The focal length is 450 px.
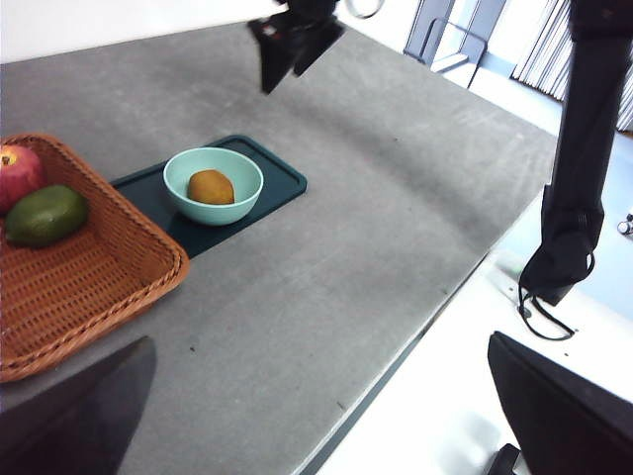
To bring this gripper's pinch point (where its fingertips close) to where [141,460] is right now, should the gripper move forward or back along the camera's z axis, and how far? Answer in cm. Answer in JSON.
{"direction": "forward", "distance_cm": 24.9}

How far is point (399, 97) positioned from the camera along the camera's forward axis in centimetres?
97.3

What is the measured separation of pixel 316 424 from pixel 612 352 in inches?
15.85

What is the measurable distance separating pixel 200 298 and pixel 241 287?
0.048m

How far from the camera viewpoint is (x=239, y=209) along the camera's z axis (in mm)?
560

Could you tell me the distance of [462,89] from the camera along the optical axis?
42.33 inches

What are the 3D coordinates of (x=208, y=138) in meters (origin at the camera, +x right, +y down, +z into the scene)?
(-0.185, -0.160, 0.719)

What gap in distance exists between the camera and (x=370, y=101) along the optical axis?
3.061 ft

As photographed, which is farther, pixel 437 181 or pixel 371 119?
pixel 371 119

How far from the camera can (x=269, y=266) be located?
553mm

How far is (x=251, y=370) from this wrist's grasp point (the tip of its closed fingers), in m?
0.349

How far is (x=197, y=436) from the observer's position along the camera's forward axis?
15.52 inches

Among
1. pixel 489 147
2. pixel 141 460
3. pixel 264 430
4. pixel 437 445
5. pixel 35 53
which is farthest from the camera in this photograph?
pixel 489 147

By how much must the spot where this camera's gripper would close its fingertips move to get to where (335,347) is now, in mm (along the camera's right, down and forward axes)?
(12, 90, 366)

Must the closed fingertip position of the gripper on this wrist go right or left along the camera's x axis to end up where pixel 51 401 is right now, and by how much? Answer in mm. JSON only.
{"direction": "left", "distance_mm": 54}

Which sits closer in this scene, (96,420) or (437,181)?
(96,420)

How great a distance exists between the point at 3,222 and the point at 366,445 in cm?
45.6

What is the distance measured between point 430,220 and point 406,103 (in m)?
0.375

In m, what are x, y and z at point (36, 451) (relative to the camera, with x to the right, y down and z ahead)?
(-0.050, 0.038, 0.079)

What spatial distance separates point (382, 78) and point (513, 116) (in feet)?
1.027

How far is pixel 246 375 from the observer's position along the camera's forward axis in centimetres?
44.4

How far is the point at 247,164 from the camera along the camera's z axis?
60.2 centimetres

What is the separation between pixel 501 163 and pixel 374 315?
496 mm

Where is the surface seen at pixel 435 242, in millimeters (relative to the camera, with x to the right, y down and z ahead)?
(163, 7, 654)

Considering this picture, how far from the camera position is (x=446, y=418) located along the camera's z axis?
463 millimetres

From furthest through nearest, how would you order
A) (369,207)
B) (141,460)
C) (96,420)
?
(369,207) > (141,460) > (96,420)
